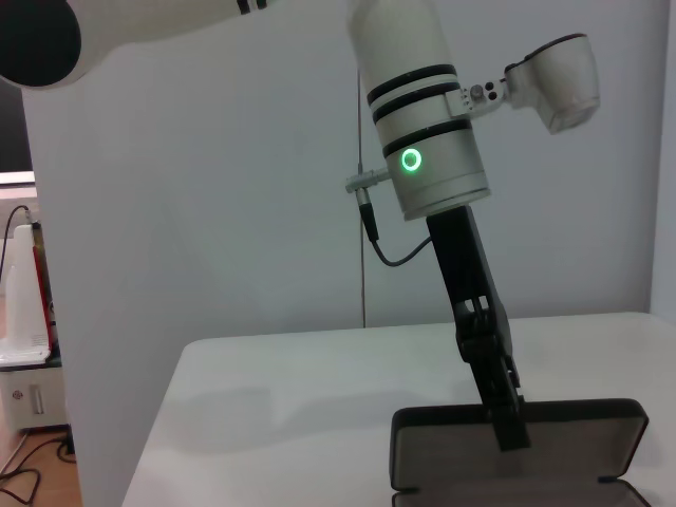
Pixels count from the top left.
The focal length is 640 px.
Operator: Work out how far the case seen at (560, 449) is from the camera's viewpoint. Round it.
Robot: 42 cm
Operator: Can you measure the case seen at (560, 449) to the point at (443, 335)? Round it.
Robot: 38 cm
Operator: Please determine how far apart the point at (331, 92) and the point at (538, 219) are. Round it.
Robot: 31 cm
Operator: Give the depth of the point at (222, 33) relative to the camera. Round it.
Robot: 75 cm
